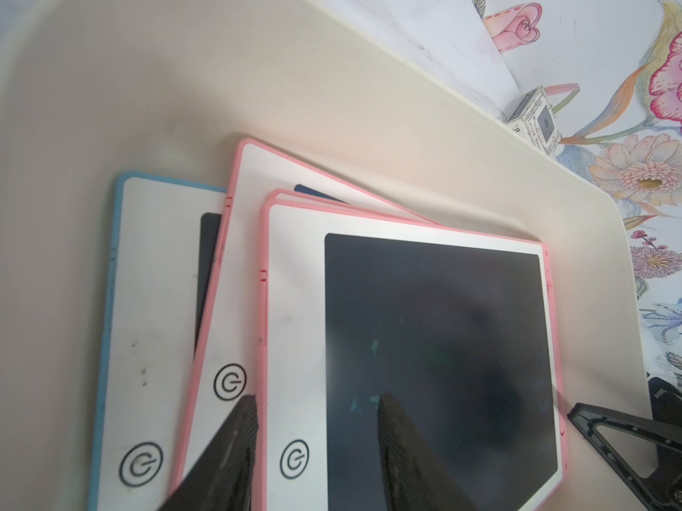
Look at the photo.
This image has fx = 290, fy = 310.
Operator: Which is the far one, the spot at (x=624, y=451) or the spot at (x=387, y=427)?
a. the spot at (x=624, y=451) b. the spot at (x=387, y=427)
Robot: a. the spot at (x=624, y=451)
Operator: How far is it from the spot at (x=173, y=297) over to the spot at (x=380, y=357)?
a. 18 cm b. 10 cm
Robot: b. 10 cm
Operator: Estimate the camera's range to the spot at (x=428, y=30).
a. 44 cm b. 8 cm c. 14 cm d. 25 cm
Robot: d. 25 cm
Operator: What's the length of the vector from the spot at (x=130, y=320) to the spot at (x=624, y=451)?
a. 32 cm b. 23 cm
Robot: a. 32 cm
